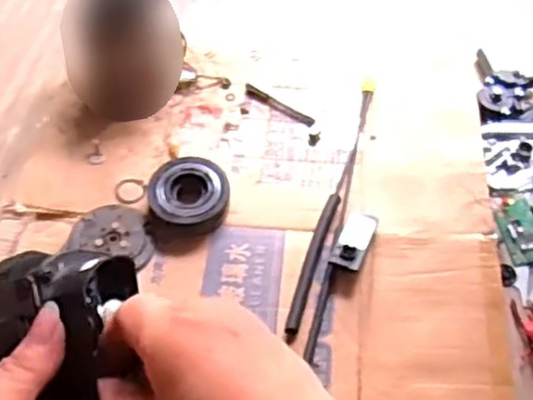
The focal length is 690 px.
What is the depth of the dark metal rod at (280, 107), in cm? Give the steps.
Endpoints: (244, 87), (314, 125)
True span ≈ 11.8 cm
Apparent span = √((314 − 244)² + (125 − 87)²) = 80 px
Distance = focal length × true span ÷ apparent span = 690 × 11.8 ÷ 80 = 101.8 cm
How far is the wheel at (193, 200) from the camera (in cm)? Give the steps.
Endpoints: (146, 195), (230, 195)
True span ≈ 11.0 cm
Apparent span = 230 − 146 = 84 px
Distance = focal length × true span ÷ apparent span = 690 × 11.0 ÷ 84 = 90.4 cm
